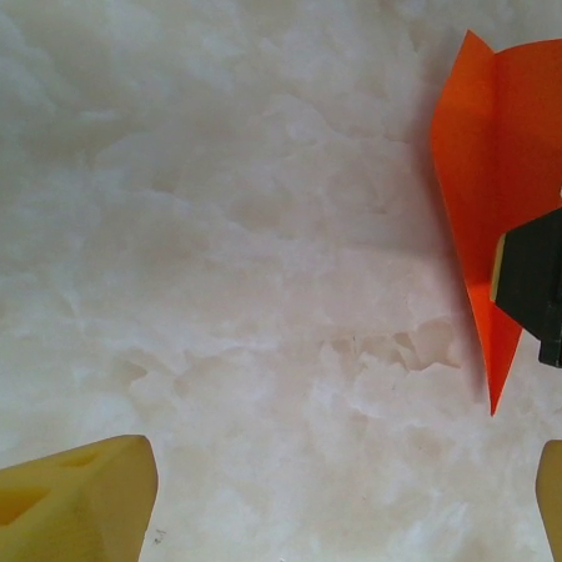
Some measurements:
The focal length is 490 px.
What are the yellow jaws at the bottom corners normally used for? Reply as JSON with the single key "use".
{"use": "gripping and holding objects"}
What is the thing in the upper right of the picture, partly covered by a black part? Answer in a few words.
A folded piece of orange paper or card
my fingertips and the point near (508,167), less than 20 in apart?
Yes
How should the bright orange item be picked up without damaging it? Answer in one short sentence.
Pinch it lightly along its crease so it doesn't crumple.
